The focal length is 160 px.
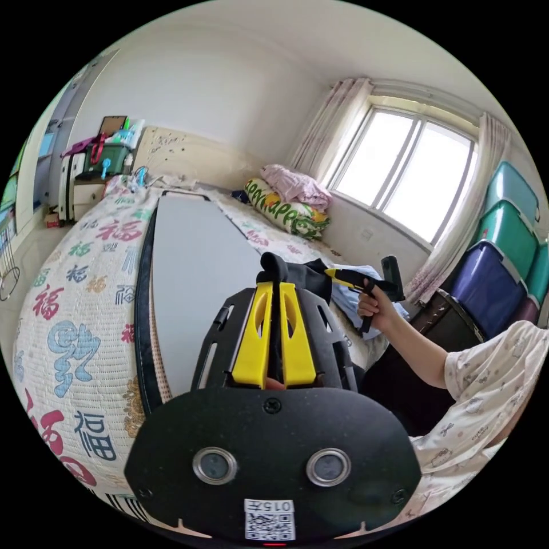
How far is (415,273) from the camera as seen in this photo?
4.523 feet

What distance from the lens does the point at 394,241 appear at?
1.582m

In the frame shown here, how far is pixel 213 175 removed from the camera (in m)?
2.285

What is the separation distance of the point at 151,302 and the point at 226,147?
2.900 meters

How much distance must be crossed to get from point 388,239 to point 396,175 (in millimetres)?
1088

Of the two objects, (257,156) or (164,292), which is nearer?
(164,292)

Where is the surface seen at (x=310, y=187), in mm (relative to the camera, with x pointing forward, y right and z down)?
(1823, 432, -1173)

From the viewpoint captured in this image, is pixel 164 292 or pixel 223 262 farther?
pixel 223 262

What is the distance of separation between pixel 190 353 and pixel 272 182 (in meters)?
2.338

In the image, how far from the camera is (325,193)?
192.4cm

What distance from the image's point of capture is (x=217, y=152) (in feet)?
6.824

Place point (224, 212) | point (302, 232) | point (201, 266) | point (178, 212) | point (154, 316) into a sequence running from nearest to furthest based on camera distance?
1. point (154, 316)
2. point (201, 266)
3. point (178, 212)
4. point (224, 212)
5. point (302, 232)

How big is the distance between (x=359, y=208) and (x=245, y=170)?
82.62 inches

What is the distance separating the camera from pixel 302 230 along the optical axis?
202.7 cm

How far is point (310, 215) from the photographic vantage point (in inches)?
77.32

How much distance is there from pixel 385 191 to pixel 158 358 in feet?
9.264

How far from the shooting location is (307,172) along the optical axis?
2.346 meters

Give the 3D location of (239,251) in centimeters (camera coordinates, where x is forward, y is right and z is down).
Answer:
(94.4, -22.2, -17.1)

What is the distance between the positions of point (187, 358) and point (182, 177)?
254.9cm

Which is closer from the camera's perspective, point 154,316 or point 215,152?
point 154,316

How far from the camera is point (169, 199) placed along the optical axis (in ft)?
4.057

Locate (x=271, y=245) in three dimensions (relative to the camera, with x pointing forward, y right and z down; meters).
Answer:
(1.301, -0.035, -0.280)

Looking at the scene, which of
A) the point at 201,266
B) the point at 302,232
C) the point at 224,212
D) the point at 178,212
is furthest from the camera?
the point at 302,232
